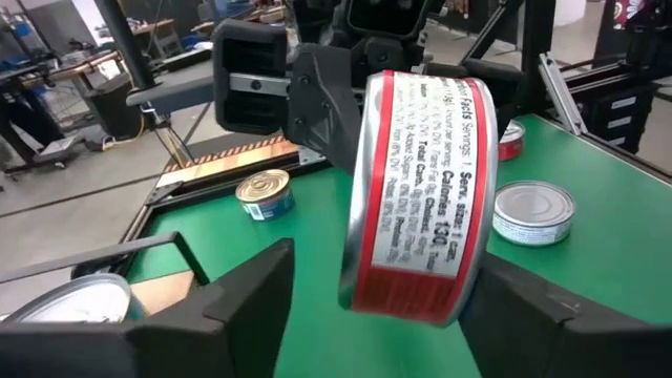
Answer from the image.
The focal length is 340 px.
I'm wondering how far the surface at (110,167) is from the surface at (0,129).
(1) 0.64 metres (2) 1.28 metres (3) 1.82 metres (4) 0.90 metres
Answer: 2
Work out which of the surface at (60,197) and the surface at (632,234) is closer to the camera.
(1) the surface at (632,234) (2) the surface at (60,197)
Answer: 1
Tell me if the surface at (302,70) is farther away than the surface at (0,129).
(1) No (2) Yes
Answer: 1
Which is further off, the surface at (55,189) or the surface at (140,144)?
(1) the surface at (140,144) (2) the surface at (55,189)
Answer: 1
